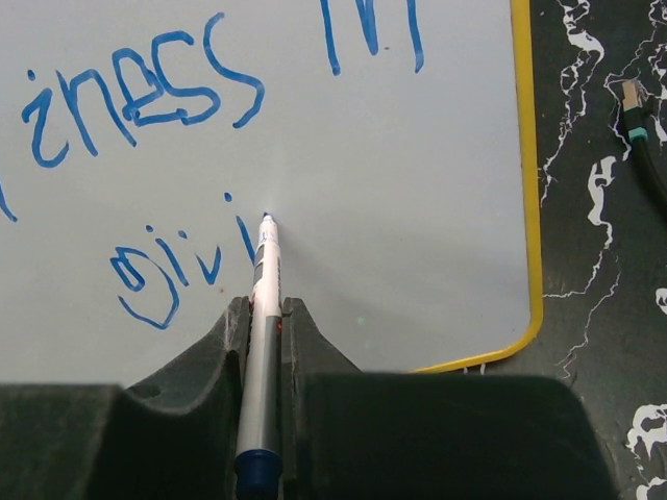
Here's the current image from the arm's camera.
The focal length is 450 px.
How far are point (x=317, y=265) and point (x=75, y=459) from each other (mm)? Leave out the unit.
185
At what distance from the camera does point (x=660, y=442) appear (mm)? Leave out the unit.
244
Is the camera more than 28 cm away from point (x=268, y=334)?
No.
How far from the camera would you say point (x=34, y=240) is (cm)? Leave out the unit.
19.8
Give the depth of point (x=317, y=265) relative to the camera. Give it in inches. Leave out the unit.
8.4
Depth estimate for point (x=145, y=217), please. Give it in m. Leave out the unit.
0.196
